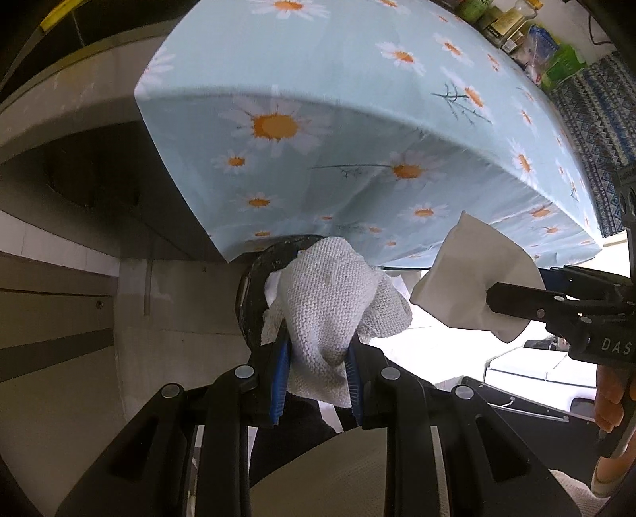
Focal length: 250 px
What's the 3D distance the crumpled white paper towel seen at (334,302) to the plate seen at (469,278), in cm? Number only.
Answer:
9.2
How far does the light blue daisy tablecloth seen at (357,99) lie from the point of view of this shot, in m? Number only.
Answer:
0.107
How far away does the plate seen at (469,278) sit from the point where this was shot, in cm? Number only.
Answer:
13.2
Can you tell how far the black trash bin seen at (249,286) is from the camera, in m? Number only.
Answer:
0.402
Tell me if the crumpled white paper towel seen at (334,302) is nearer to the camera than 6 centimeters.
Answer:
no
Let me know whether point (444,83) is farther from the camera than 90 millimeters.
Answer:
yes
